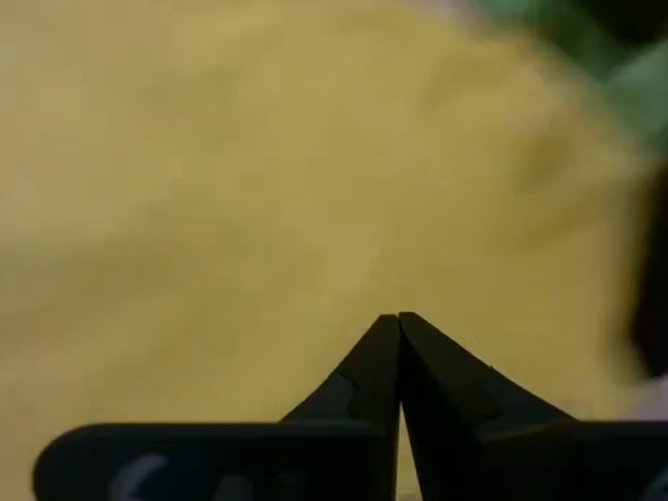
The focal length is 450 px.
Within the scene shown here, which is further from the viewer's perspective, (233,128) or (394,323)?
(233,128)

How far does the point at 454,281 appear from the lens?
0.17 meters

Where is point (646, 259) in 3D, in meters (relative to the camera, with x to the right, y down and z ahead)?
(0.108, 0.003, 0.149)

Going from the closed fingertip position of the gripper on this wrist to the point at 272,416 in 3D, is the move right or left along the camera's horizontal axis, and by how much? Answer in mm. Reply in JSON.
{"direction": "left", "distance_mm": 32}

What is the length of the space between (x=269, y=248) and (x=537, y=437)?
0.370 feet

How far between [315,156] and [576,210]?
0.411 ft

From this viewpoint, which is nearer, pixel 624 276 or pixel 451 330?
pixel 451 330

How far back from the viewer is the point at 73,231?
12.7cm

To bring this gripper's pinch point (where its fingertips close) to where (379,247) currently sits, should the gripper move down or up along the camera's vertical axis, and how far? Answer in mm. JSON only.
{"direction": "up", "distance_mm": 21}

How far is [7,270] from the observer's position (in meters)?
0.12

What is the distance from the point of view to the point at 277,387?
129 millimetres

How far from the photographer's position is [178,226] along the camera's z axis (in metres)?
0.14

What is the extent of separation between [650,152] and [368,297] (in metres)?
0.20

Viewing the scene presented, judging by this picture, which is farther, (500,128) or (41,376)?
(500,128)

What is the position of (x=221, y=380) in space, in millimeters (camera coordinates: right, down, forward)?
(-31, 36, 124)

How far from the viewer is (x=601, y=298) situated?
0.612 feet

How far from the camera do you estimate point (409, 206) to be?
17.1 centimetres

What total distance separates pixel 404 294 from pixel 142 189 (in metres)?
0.09

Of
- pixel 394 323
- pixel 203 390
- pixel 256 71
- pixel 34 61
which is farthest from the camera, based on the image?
pixel 256 71

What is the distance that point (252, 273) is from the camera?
13.9 centimetres

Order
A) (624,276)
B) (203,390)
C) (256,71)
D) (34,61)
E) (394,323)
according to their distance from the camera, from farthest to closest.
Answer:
(624,276) → (256,71) → (34,61) → (203,390) → (394,323)

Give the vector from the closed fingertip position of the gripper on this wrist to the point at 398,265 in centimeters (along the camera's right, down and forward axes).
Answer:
(0.8, -1.5, 5.0)

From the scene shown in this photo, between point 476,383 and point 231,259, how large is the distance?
0.297ft

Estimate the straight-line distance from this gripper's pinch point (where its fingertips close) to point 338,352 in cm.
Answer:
3.5

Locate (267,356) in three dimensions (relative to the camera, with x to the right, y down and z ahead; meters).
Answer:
(-0.019, 0.031, 0.131)

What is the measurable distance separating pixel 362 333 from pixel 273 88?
0.315 feet

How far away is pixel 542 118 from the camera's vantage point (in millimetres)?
219
